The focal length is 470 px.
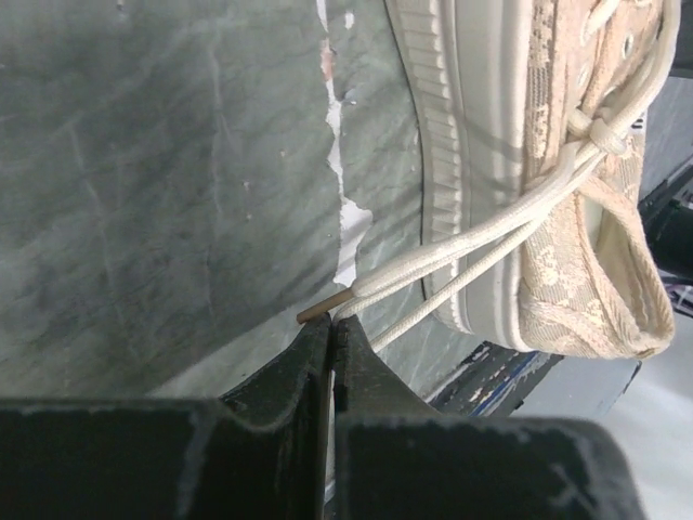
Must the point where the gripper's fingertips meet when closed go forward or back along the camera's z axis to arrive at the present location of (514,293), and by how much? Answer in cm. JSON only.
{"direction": "forward", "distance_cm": 2.3}

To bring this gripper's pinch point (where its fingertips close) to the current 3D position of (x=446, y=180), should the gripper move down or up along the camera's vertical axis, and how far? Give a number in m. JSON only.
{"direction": "up", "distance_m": 0.047}

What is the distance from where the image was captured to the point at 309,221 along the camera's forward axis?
146mm

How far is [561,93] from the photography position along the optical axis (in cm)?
12.3

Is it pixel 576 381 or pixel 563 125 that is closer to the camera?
pixel 563 125

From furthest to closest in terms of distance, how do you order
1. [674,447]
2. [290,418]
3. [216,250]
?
[674,447], [216,250], [290,418]

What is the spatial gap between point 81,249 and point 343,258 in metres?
0.084

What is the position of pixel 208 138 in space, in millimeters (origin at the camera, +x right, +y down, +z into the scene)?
(-33, -29, 113)

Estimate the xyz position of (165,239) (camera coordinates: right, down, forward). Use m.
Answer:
(-0.045, -0.005, 0.116)

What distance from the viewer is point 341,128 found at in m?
0.140

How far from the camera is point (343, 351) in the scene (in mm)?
106

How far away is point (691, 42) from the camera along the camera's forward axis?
7.28 inches

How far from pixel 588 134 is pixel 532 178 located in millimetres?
21

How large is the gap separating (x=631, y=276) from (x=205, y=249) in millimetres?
171

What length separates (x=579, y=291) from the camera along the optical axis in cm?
16.3

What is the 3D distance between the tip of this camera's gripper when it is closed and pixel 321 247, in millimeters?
24

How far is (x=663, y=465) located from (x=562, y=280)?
1.411 metres

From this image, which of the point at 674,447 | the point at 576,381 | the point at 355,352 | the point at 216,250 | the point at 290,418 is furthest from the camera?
the point at 674,447

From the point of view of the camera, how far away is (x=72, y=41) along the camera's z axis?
8.7 centimetres

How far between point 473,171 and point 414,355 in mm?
109

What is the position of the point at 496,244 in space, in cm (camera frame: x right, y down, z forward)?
(5.2, -0.5, 15.9)

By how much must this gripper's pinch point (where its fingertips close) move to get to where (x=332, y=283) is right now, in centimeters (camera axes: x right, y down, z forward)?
(-0.2, -1.0, 1.7)

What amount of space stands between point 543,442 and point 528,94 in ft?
0.364

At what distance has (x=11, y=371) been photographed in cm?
10.5

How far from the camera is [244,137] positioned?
11.9cm

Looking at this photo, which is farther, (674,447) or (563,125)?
(674,447)
